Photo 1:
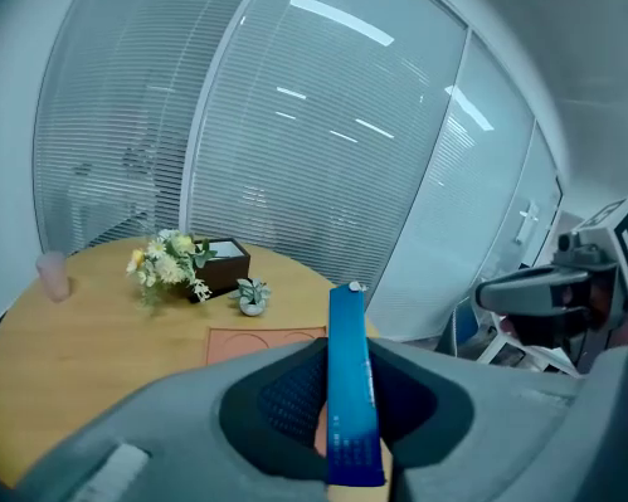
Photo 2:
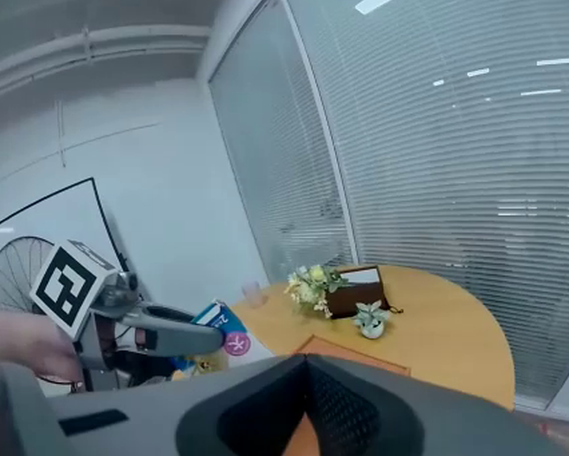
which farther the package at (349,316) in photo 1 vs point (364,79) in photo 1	point (364,79) in photo 1
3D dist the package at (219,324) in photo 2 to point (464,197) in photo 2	80.2 centimeters
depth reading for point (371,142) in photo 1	78.1 centimeters
